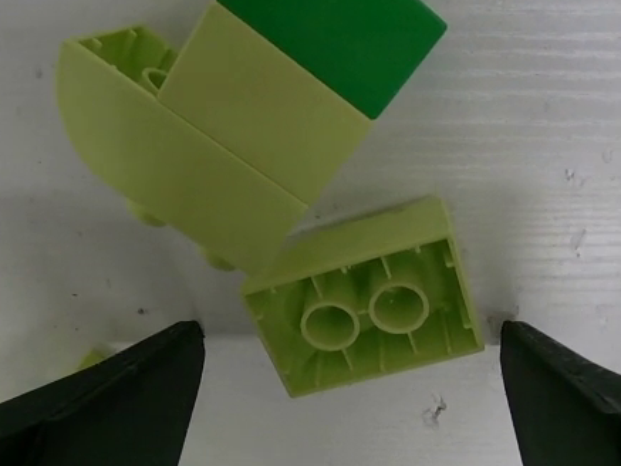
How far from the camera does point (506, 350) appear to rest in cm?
13.7

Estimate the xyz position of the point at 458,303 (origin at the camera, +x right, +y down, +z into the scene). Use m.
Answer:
(0.033, 0.016, 0.120)

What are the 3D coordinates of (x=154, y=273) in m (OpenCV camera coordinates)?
(-0.040, 0.011, 0.147)

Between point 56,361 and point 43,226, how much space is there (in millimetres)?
42

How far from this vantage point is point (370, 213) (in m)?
0.133

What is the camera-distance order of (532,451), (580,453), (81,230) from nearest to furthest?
(580,453), (532,451), (81,230)

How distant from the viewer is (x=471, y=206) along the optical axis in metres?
0.130

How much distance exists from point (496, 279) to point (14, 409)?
4.18 inches

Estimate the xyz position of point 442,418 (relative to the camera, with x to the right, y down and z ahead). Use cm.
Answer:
(3.9, 5.5, 15.8)

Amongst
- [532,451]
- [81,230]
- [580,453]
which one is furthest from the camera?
[81,230]

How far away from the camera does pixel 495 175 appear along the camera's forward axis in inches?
4.97

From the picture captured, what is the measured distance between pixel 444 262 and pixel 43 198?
97 millimetres

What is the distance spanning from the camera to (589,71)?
0.377 feet

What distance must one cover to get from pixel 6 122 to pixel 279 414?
0.102m

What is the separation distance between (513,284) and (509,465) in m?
0.065

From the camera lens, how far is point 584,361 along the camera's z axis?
0.103 meters

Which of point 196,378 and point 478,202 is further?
point 196,378

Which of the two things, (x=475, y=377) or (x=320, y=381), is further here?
(x=475, y=377)

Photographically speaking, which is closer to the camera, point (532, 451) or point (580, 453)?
point (580, 453)

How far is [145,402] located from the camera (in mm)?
117

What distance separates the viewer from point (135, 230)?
0.142 m

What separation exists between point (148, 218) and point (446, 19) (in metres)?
0.072

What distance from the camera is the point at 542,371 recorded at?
107 millimetres
